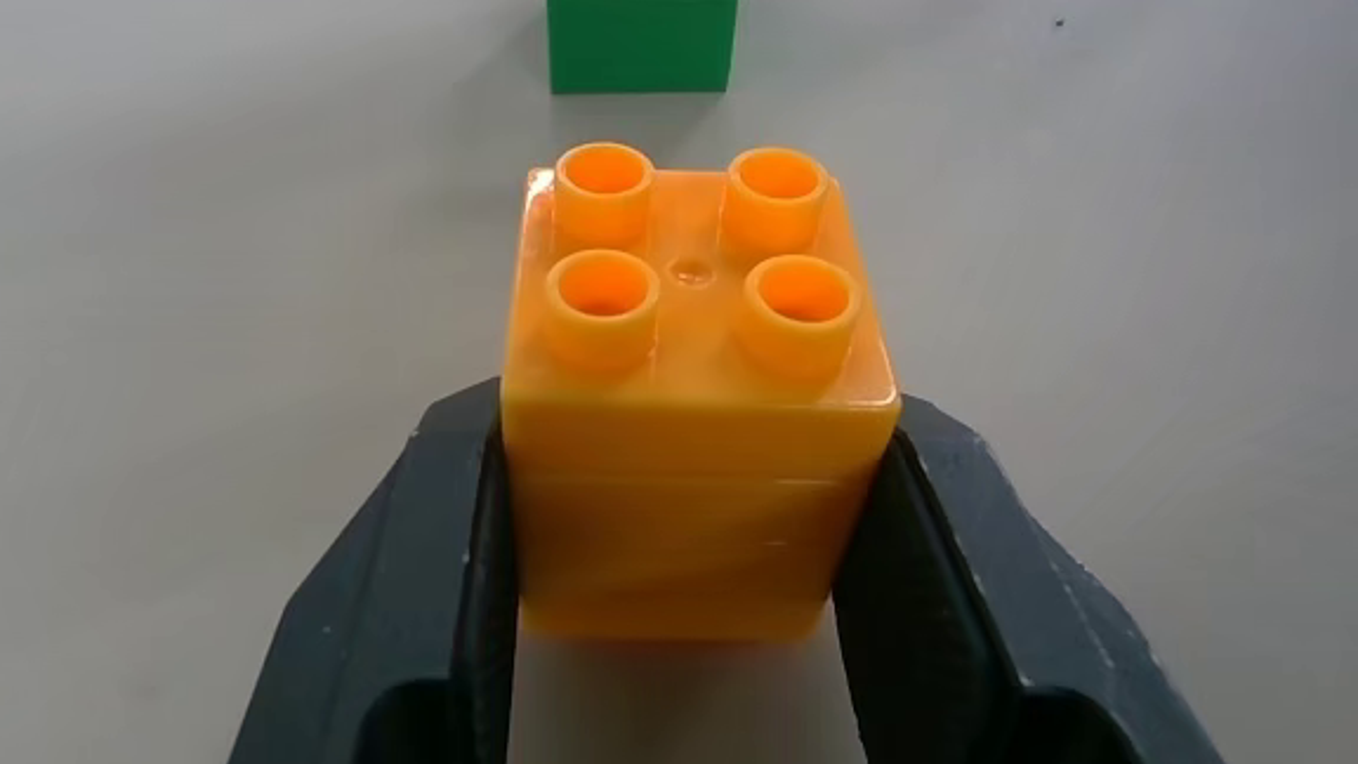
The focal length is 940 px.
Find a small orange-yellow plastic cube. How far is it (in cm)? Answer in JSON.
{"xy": [701, 404], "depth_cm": 7.4}
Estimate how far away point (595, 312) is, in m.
0.080
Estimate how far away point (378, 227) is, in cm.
13.4
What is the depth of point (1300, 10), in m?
0.163
